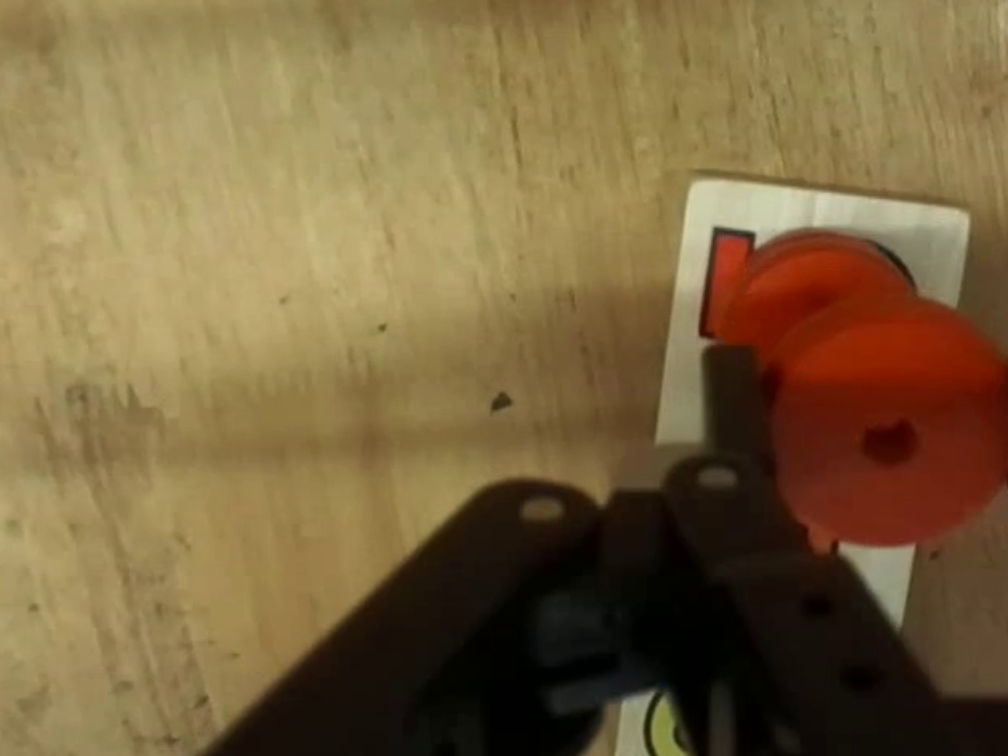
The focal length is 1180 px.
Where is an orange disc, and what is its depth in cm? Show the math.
Position in the image: (898, 434)
Edge pixels: (876, 294), (910, 542)
Span in pixels = sqrt((910 - 876)**2 + (542 - 294)**2) = 250 px
Physical span ~ 3.5 cm
Distance = focal length * physical span / span in pixels = 1180 * 3.5 / 250 = 16.5 cm
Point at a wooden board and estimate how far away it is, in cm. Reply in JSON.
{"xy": [747, 209], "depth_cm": 23.0}
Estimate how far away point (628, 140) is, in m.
0.229
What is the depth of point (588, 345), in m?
0.236
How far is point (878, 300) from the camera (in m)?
0.170
